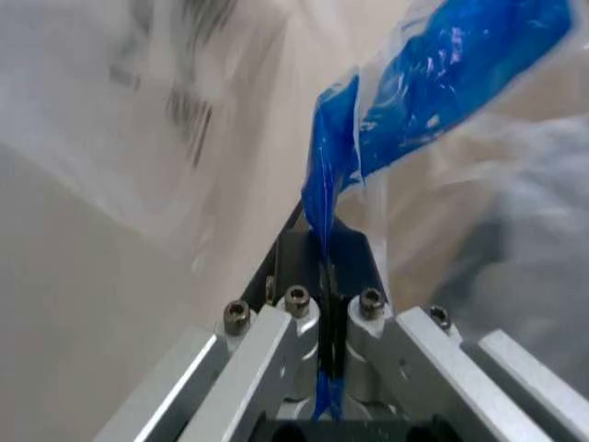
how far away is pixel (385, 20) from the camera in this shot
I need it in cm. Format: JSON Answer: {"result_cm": 39.9}
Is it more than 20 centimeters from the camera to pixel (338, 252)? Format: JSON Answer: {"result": false}
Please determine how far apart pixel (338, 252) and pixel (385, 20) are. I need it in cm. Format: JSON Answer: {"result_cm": 37.1}
